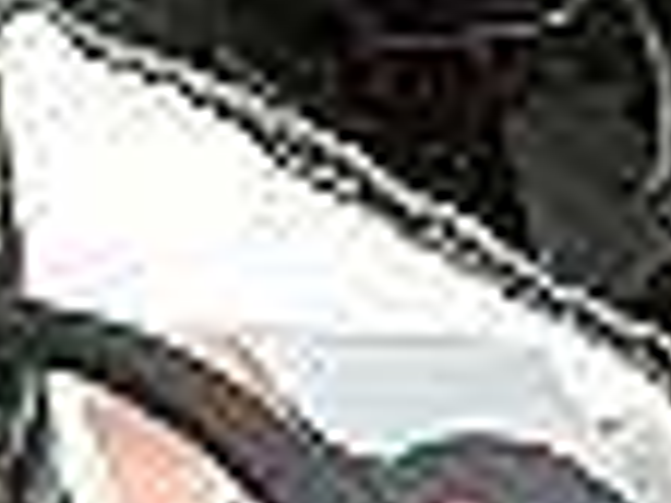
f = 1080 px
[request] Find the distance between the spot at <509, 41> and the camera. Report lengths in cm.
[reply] About 135.5 cm
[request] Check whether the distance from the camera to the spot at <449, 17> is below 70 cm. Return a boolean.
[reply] False
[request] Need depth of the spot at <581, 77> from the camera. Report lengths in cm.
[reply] About 124.8 cm
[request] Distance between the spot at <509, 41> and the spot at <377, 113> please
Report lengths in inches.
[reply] About 20.6 in
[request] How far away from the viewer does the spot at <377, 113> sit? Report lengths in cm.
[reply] About 185.8 cm
